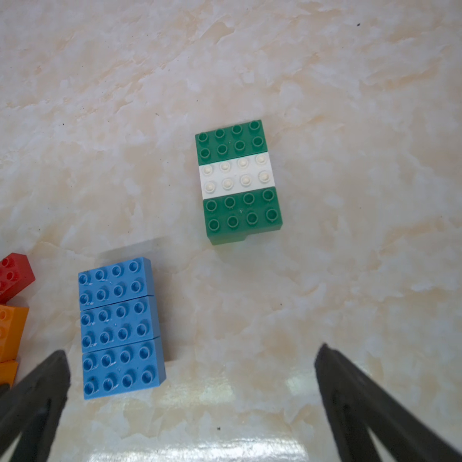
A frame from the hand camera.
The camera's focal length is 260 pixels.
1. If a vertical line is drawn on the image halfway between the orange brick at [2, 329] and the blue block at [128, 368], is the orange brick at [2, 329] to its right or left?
Left
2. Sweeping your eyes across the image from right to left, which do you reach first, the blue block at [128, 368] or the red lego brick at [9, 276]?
The blue block
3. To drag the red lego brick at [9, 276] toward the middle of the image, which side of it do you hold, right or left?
Right
